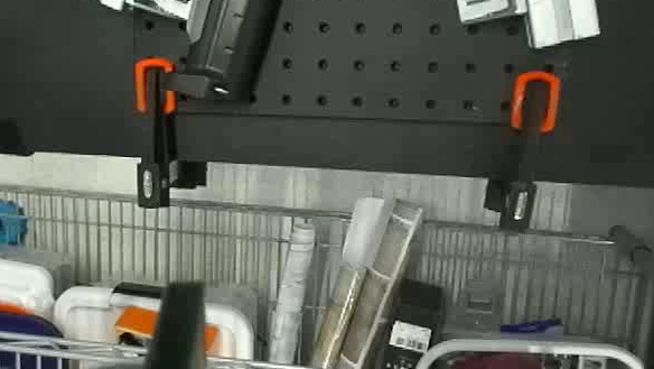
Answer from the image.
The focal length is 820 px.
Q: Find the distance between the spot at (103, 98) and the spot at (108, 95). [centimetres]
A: 0.4 cm
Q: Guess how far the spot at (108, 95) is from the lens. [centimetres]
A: 62.2 cm
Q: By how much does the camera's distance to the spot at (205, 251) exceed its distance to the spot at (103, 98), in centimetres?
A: 67.8 cm
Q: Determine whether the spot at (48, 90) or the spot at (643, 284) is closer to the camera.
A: the spot at (48, 90)
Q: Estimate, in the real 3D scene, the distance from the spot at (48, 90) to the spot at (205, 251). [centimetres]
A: 69.7 cm
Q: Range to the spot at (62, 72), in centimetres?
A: 62.4 cm
